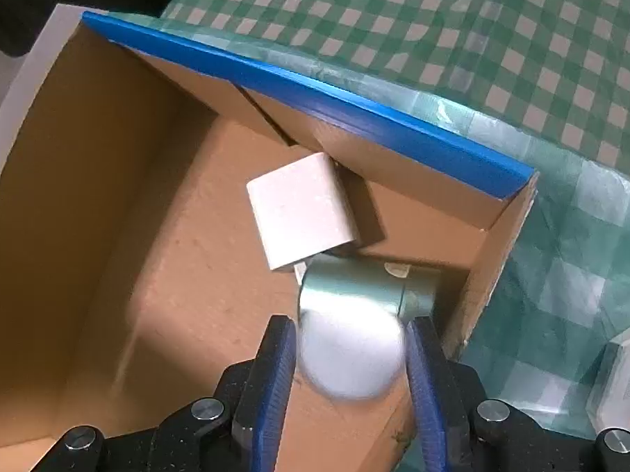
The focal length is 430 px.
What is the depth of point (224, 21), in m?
0.702
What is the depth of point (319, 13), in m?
0.666
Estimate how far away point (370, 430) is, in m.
0.213
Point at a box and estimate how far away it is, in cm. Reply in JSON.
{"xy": [103, 225], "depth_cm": 25.2}
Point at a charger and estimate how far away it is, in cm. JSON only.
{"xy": [297, 217], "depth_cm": 21.4}
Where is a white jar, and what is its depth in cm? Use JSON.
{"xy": [350, 360], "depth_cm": 17.6}
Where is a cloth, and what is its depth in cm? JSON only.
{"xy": [506, 50], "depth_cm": 56.1}
